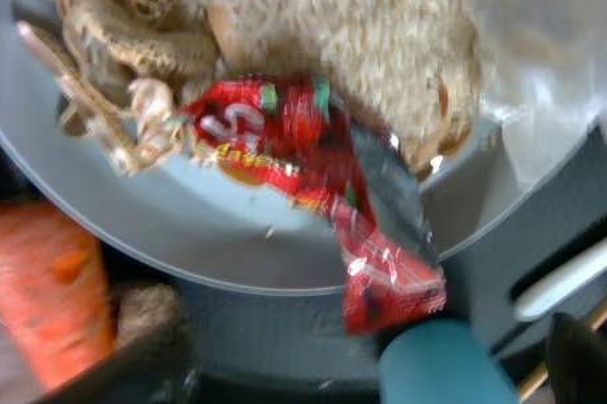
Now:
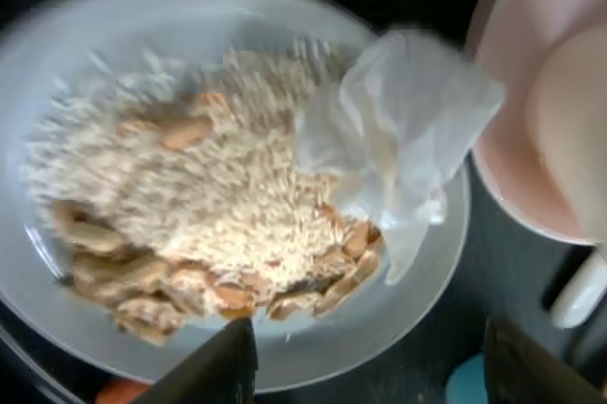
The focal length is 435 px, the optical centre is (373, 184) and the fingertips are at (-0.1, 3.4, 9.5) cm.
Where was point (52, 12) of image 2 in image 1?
out of view
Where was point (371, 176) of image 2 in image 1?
[575, 54]
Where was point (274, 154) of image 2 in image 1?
out of view
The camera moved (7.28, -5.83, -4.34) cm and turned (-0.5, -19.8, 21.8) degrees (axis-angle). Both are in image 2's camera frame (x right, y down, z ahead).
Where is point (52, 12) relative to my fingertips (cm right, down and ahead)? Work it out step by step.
Same point in image 1: out of view, so can't triangulate
Depth ≈ 12.3 cm
Right of the camera = (x - centre x) × depth / focal length = (52 - 373) × 12.3 / 435 = -9.1 cm
Down from the camera = (y - centre y) × depth / focal length = (12 - 184) × 12.3 / 435 = -4.9 cm
From the fingertips = (right, down, depth) - fingertips = (-9.1, -4.9, 12.3) - (-0.1, 3.4, 9.5) = (-9.0, -8.3, 2.8) cm
Between the fingers? no
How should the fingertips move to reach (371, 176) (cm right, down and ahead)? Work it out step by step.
Same point in image 1: (575, 54)
Lens distortion: small
With the camera's turn undone = (575, 54) rotated by (0.5, 19.8, -21.8) degrees = (711, -97)
Disparity in x = 711 - 371 = 340 px
Pixels from centre = 711 - 373 = 338 px
Depth = (focal length × move right - pixels from centre × move ahead) / disparity = (435 × 7.28 - 338 × (-4.34)) / 340 = (3166.8 - (-1466.92)) / 340 = 4633.72 / 340 = 13.6 cm
Right of the camera = (x - centre x) × depth / focal length = (371 - 373) × 13.6 / 435 = -0.1 cm
Down from the camera = (y - centre y) × depth / focal length = (176 - 184) × 13.6 / 435 = -0.3 cm
From the fingertips = (right, down, depth) - fingertips = (-0.1, -0.3, 13.6) - (-0.1, 3.4, 9.5) = (0.0, -3.7, 4.1) cm
Between the fingers? no
